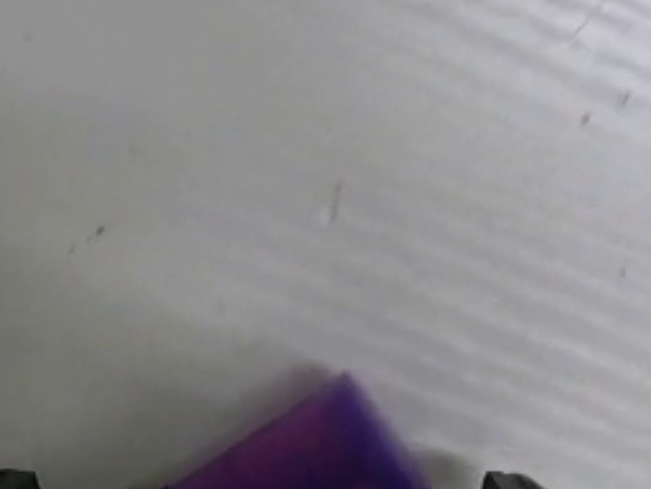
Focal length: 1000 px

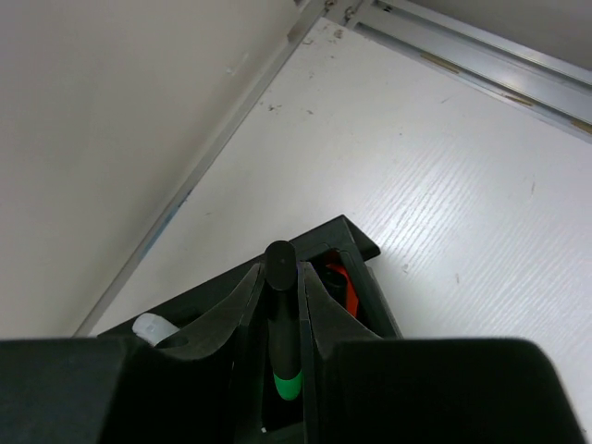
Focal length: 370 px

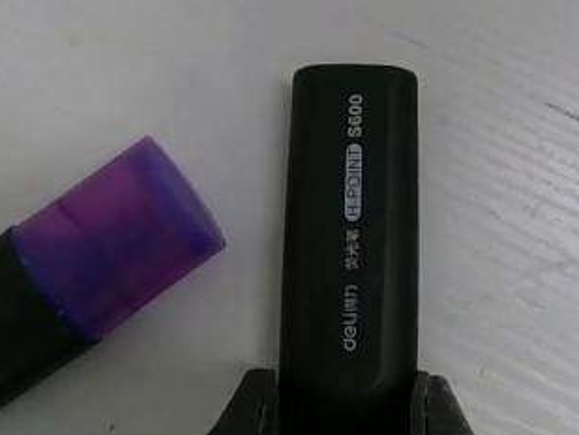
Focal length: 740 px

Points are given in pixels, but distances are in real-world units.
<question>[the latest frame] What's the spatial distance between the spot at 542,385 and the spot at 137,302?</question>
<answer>Roughly 8.4 cm in a straight line.</answer>
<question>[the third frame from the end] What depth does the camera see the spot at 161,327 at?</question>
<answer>Somewhere near 14.6 cm.</answer>
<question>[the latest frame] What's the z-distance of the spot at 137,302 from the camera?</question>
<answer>The spot at 137,302 sits about 14.8 cm away.</answer>
